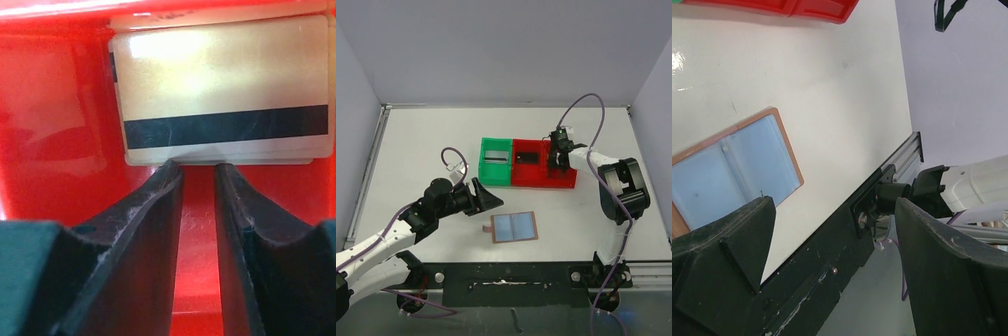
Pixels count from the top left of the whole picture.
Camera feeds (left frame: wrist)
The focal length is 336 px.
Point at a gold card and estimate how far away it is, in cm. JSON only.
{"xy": [222, 89], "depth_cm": 13.8}
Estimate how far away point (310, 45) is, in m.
0.13
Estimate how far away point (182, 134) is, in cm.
14.4
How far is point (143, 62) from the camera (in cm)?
13.7
